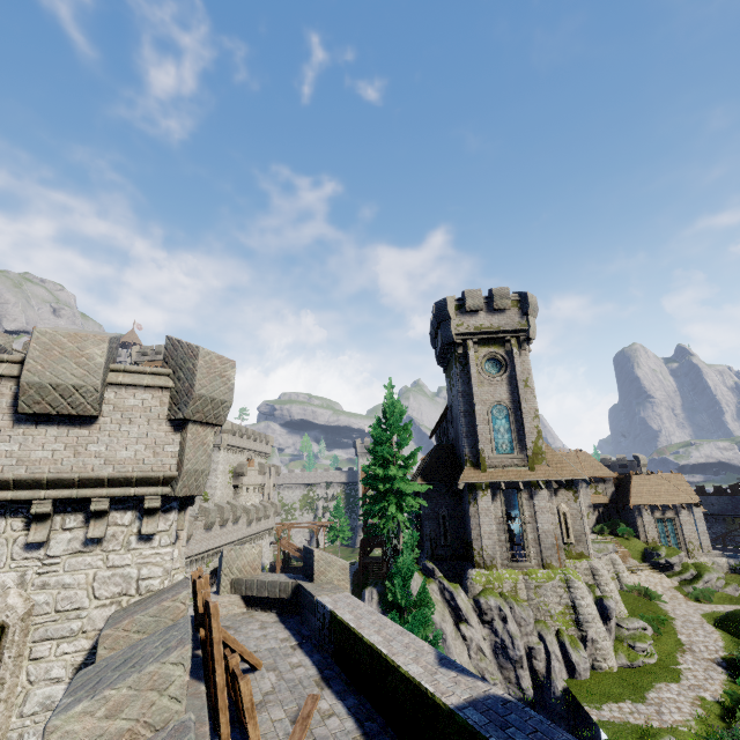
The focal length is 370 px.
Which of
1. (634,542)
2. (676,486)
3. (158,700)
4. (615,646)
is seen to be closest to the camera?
(158,700)

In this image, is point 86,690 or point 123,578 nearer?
point 86,690

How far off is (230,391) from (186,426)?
1.47 metres

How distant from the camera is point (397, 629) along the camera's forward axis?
26.0ft

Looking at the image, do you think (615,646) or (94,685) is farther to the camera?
(615,646)

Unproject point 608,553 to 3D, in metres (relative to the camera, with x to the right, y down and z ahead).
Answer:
(21.17, 16.25, 32.81)

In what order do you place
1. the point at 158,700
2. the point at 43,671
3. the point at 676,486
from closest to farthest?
the point at 158,700, the point at 43,671, the point at 676,486

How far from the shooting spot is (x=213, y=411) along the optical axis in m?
9.52

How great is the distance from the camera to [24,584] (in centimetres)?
749

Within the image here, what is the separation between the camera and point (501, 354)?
2898cm

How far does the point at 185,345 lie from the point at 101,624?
20.7ft

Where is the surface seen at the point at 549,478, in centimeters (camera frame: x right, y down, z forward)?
(1254, 754, 2580)

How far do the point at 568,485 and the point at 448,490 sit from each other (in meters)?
9.25

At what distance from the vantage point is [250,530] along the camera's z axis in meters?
45.2

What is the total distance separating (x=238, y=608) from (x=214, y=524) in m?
26.6

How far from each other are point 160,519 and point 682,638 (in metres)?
33.1

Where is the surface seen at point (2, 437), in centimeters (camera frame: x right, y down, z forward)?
(-753, 139, 759)

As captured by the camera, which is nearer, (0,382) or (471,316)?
(0,382)

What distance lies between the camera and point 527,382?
93.5 feet

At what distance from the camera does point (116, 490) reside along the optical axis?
8.20 meters

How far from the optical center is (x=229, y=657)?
22.5 feet

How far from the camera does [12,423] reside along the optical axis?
771 centimetres

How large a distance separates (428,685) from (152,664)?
3976mm
